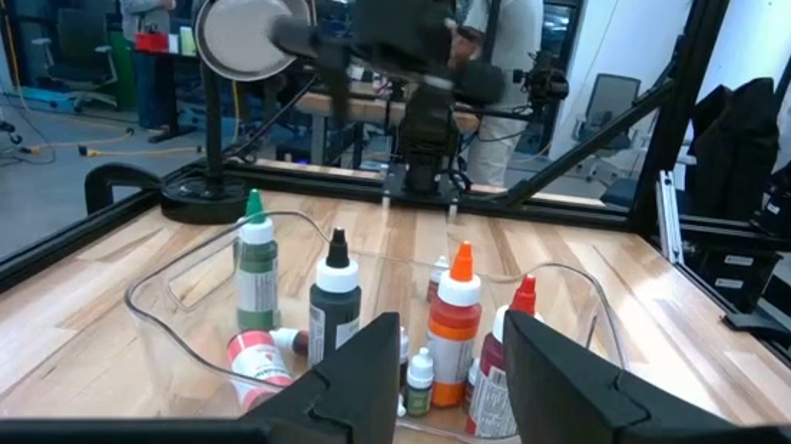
Prompt: What is the projected distance from the fingertips to the tray seen at (181, 301) along the approach direction? (in inches) Roughly is fine.
Response: 11

Prompt: Which way is the tray seen at (181, 301) from the fingertips, left or right, and how far? (in inches) Roughly is fine. Positive means right.
Response: -9

